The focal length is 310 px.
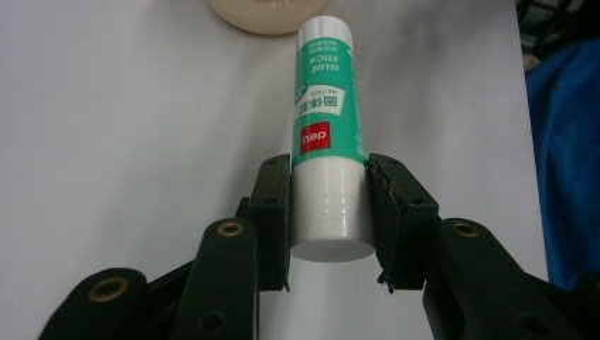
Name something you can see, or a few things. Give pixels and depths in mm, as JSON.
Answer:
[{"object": "glue stick", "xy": [327, 133], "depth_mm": 85}]

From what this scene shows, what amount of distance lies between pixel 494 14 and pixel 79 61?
1.138 feet

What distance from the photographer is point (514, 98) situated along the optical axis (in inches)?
9.47

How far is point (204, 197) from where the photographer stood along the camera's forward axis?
0.183 metres

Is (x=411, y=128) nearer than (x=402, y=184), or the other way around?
(x=402, y=184)

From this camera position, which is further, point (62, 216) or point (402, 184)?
point (62, 216)

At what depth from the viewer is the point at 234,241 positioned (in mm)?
65

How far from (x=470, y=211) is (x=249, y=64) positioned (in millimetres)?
183

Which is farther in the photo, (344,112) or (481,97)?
(481,97)

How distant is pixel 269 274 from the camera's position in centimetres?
7.6

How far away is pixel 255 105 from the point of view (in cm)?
21.4

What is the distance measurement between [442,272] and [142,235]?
6.30 inches

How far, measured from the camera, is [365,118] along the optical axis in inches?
8.59

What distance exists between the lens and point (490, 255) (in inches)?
2.41

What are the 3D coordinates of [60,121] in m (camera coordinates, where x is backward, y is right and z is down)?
(-0.194, -0.153, -0.031)

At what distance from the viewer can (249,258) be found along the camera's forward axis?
6.1 cm

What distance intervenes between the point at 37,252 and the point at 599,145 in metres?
0.379

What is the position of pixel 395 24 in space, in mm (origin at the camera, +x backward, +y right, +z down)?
(-261, 82, -124)
